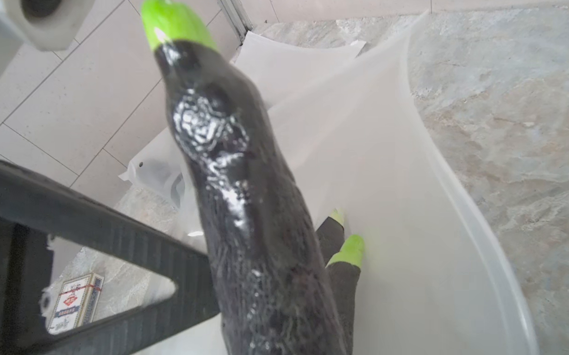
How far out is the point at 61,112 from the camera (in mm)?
531

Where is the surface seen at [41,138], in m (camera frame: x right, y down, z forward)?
(-0.390, -0.056, 0.518)

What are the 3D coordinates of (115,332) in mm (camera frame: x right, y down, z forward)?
(-52, 45, 95)

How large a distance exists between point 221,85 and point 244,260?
0.040m

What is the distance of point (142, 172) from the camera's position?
1.563 ft

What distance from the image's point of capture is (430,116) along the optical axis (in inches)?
14.03

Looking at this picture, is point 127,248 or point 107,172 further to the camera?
point 107,172

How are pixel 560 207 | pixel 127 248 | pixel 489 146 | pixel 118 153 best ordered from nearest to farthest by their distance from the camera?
1. pixel 127 248
2. pixel 560 207
3. pixel 489 146
4. pixel 118 153

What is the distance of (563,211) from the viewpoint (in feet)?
0.811

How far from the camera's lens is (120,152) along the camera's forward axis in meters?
0.605

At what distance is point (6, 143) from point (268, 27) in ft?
1.581

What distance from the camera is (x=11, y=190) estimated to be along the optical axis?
85 millimetres

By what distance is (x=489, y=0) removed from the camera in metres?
0.422

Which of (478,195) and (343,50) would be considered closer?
(478,195)

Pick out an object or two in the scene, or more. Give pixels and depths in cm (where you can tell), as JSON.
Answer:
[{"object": "clear zip-top bag", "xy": [415, 241]}, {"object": "dark purple eggplant", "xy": [246, 217], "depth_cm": 7.5}]

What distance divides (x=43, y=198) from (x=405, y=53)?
17.24 inches

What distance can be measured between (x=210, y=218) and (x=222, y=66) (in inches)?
1.42

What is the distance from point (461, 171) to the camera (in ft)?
0.998
